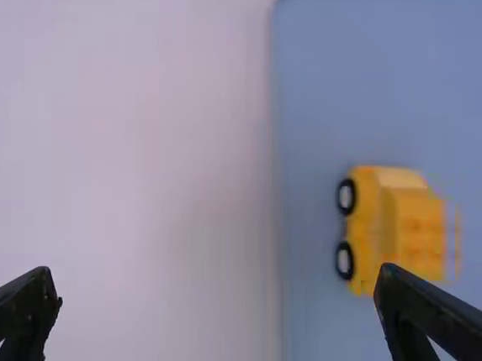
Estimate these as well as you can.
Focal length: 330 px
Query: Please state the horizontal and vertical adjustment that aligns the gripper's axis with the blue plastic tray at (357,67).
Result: 0.118 m to the right, 0.025 m up.
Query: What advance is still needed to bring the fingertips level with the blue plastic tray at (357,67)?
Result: 0.212 m.
